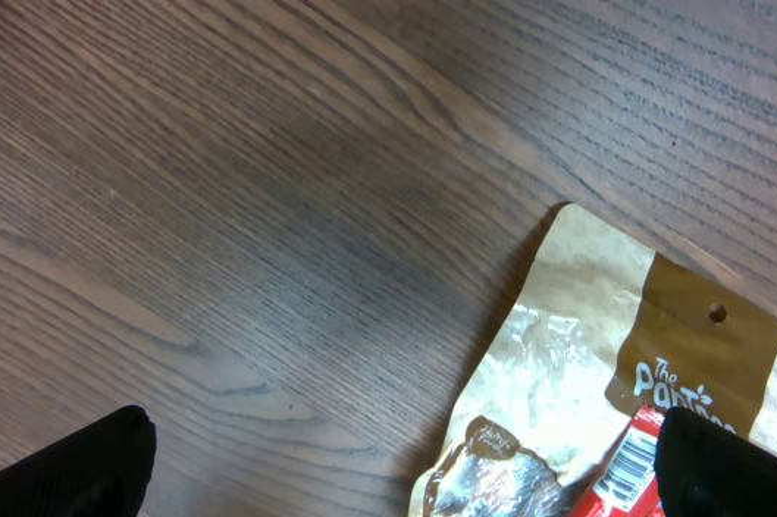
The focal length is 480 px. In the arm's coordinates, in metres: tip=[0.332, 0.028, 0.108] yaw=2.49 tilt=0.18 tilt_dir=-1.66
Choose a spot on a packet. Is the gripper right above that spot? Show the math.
Packet: pixel (626, 335)
Where the gripper would land: (423, 264)
Gap right in the image ≈ 0.083 m
Gap up in the image ≈ -0.023 m
Image right, in the arm's axes = (cos(yaw), sin(yaw)) = (cos(2.49), sin(2.49)) = (-0.795, 0.606)
Image up, in the arm's axes = (-sin(yaw), cos(yaw)) = (-0.606, -0.795)
Move = gap right · image right + gap up · image up = 0.083 · (-0.795, 0.606) + (-0.023) · (-0.606, -0.795) = (-0.052, 0.069) m
Target = tip + move = (0.332, 0.028) + (-0.052, 0.069) = (0.280, 0.097) m
Distance to move = √((-0.052)² + 0.069²) = 0.086 m
Lined up (within 0.02 m)? 0.086 ≥ 0.02, so no
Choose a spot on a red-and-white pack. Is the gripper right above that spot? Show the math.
Red-and-white pack: pixel (620, 504)
Where the gripper would land: (423, 264)
Gap right in the image ≈ 0.082 m
Gap up in the image ≈ -0.085 m
Image right, in the arm's axes = (cos(yaw), sin(yaw)) = (cos(2.49), sin(2.49)) = (-0.795, 0.606)
Image up, in the arm's axes = (-sin(yaw), cos(yaw)) = (-0.606, -0.795)
Move = gap right · image right + gap up · image up = 0.082 · (-0.795, 0.606) + (-0.085) · (-0.606, -0.795) = (-0.014, 0.117) m
Target = tip + move = (0.332, 0.028) + (-0.014, 0.117) = (0.318, 0.145) m
Distance to move = √((-0.014)² + 0.117²) = 0.118 m
Lined up (within 0.02 m)? 0.118 ≥ 0.02, so no
